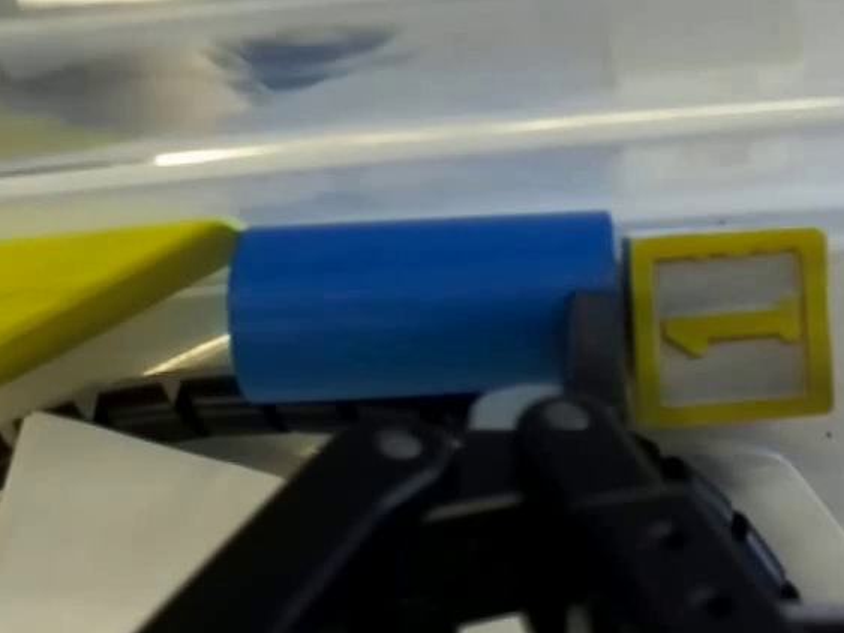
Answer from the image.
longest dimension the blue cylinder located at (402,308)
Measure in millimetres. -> 51 millimetres
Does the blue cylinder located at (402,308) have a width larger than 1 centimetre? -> yes
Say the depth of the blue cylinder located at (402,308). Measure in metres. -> 0.168 metres
